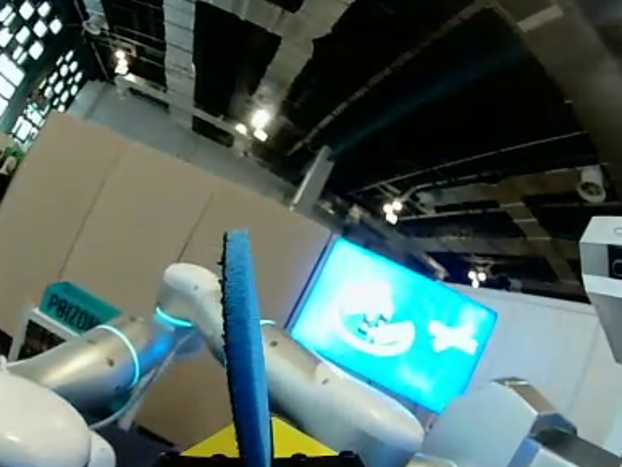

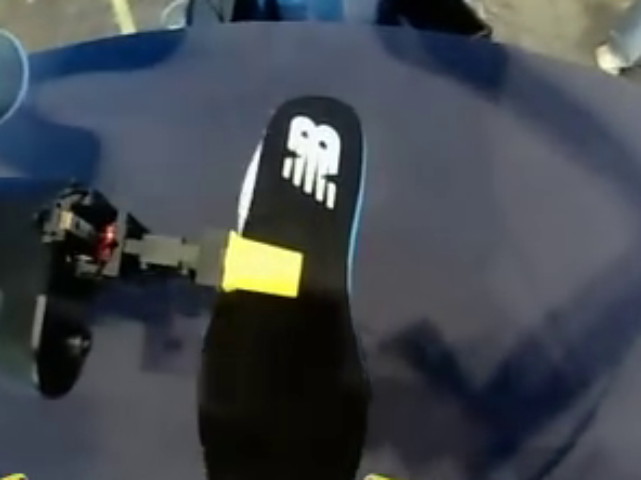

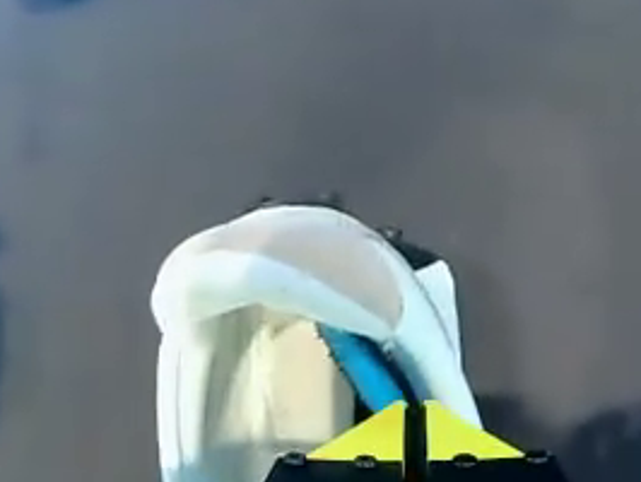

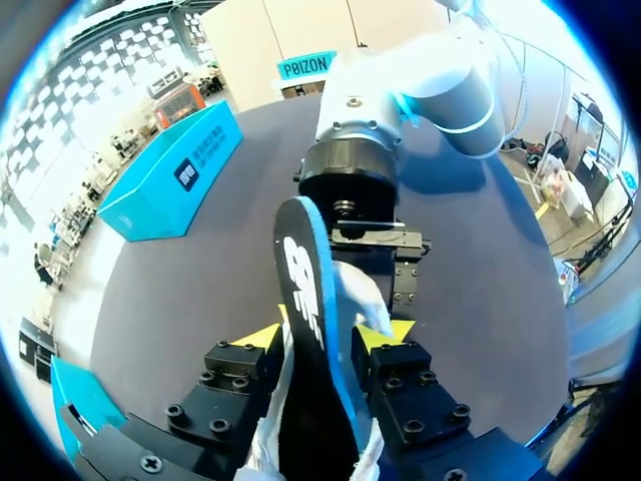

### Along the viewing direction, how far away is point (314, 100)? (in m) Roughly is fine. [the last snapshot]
0.6 m

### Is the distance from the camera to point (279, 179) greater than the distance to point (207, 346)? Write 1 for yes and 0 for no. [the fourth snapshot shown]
1

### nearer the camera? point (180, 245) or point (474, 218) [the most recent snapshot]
point (474, 218)

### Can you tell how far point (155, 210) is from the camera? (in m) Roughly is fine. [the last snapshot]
0.3 m

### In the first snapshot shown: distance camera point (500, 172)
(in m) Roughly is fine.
5.4 m

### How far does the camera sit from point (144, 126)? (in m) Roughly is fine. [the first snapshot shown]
7.3 m

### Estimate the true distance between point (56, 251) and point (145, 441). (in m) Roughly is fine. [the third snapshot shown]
0.1 m

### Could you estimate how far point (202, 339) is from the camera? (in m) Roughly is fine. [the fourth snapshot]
0.2 m

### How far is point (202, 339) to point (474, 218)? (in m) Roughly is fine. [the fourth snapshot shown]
0.4 m

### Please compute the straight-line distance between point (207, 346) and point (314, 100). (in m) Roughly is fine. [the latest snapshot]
0.8 m

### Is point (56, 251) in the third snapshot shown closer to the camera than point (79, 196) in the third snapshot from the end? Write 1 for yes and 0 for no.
0

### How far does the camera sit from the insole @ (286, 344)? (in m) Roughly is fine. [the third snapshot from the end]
0.2 m

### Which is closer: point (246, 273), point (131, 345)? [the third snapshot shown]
point (246, 273)

